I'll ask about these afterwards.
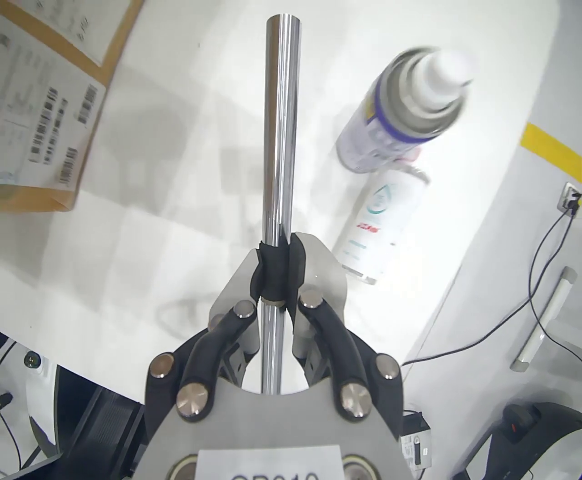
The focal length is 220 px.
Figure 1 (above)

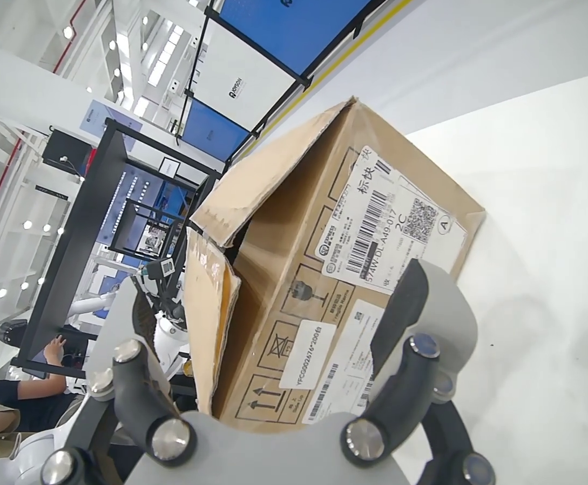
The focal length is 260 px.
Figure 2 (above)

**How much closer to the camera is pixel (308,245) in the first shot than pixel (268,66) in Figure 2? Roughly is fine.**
258 centimetres

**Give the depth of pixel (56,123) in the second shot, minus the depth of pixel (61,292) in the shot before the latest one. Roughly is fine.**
280 centimetres

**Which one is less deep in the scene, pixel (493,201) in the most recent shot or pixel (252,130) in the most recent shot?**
pixel (493,201) in the most recent shot

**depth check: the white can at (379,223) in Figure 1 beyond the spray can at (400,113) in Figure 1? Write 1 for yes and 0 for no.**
1

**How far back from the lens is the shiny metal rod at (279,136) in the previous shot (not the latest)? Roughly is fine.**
10 centimetres

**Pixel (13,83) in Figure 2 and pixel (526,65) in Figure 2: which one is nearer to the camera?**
pixel (526,65) in Figure 2

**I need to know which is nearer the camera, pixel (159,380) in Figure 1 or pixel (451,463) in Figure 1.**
pixel (159,380) in Figure 1

